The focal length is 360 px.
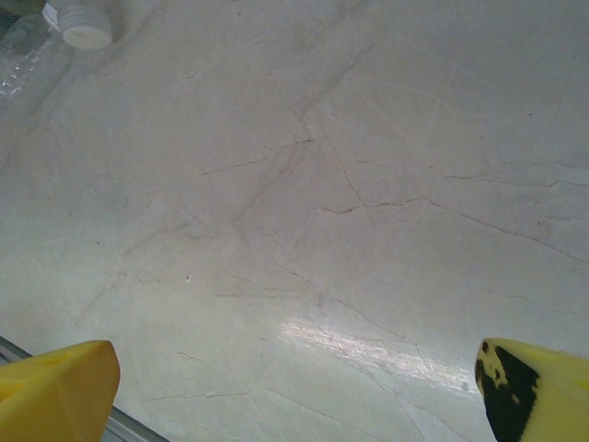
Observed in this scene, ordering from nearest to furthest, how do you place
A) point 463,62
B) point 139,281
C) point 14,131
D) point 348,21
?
point 463,62, point 348,21, point 139,281, point 14,131

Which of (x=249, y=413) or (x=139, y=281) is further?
(x=139, y=281)

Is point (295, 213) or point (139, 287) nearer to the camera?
point (295, 213)

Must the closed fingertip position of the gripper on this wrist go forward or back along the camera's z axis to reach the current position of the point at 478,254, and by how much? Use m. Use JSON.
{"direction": "forward", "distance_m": 0.099}

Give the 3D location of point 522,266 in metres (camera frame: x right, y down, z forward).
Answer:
(0.118, 0.022, 0.182)

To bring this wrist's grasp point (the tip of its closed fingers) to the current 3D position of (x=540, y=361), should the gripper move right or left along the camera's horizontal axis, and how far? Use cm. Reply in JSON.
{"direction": "right", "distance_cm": 5.1}

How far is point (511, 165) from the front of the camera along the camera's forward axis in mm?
181

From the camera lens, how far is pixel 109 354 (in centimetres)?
9.0

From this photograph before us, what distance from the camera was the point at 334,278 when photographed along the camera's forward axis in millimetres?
238

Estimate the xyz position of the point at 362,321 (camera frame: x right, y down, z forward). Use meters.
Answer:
(0.046, 0.063, 0.230)

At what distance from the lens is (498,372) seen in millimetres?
83

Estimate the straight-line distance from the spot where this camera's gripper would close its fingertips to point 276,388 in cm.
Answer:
19.8

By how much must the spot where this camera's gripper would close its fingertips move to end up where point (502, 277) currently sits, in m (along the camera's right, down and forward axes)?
(0.109, -0.006, 0.094)

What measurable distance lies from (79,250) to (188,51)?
0.828 feet

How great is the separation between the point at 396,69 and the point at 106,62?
0.29 meters

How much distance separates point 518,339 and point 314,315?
11.9cm

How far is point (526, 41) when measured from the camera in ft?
0.57

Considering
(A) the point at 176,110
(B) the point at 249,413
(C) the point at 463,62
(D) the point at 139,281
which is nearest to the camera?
(C) the point at 463,62

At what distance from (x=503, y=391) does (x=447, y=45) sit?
178 mm

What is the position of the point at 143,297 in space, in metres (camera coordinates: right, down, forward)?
(-0.141, 0.073, 0.346)

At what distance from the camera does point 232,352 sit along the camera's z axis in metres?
0.29

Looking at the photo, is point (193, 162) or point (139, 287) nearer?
point (193, 162)

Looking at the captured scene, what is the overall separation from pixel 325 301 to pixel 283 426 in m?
0.11

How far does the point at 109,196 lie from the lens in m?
0.36

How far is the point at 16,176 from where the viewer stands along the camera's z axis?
47.1 centimetres

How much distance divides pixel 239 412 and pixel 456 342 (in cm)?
18.3

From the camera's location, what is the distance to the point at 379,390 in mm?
227
